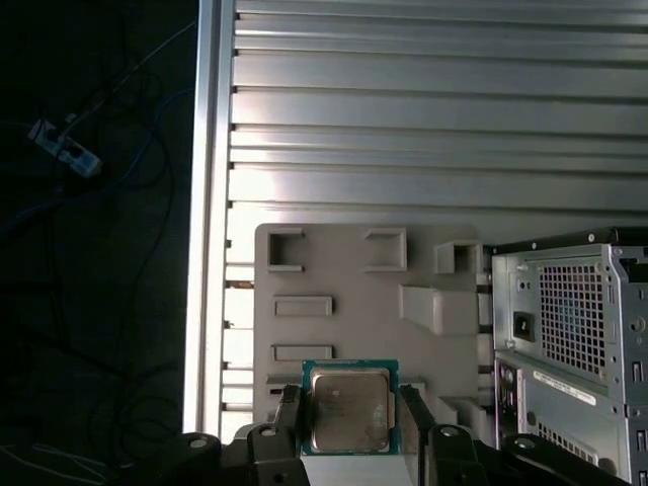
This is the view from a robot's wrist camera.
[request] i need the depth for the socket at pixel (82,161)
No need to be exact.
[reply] The camera is 1.2 m from the socket at pixel (82,161).
